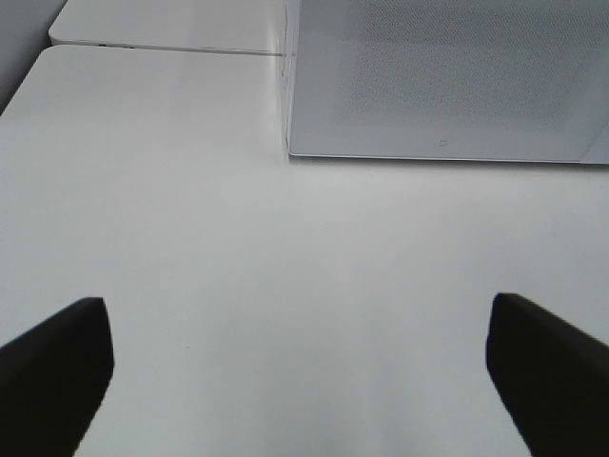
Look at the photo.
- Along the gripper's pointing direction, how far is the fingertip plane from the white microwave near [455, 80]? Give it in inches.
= 14.8
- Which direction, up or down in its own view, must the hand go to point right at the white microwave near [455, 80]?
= up
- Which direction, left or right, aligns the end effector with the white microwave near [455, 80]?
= right
